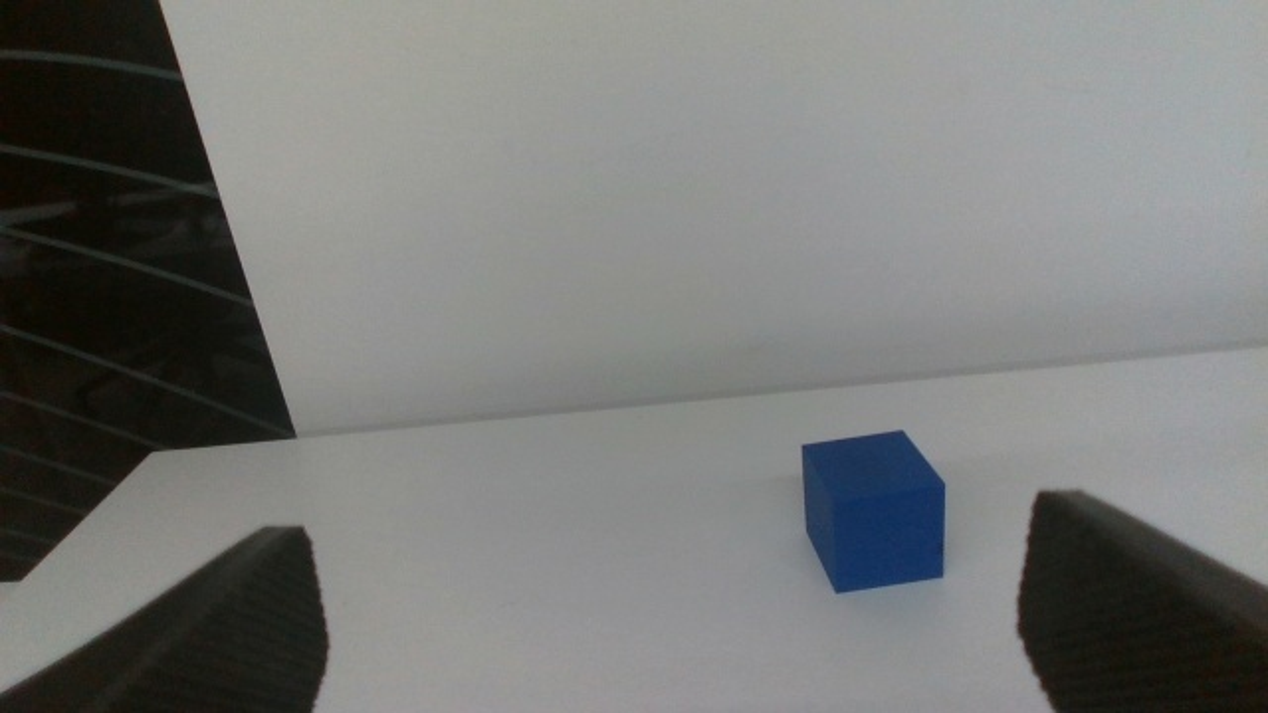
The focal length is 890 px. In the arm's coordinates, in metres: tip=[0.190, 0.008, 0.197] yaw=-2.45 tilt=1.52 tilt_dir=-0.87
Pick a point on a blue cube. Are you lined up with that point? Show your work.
Blue cube: pixel (874, 509)
Going straight down, the gripper lands: below the image
Offset right in the image ≈ 0.086 m
Offset up in the image ≈ 0.230 m
Image right, in the arm's axes = (cos(yaw), sin(yaw)) = (cos(-2.45), sin(-2.45)) = (-0.770, -0.638)
Image up, in the arm's axes = (-sin(yaw), cos(yaw)) = (0.638, -0.770)
Move = offset right × image right + offset up × image up = 0.086 × (-0.770, -0.638) + 0.230 × (0.638, -0.770) = (0.081, -0.232) m
New position = tip + move = (0.190, 0.008) + (0.081, -0.232) = (0.271, -0.224) m
Distance to move = √(0.081² + (-0.232)²) = 0.246 m
Lined up (within 0.02 m)? 0.246 ≥ 0.02, so no
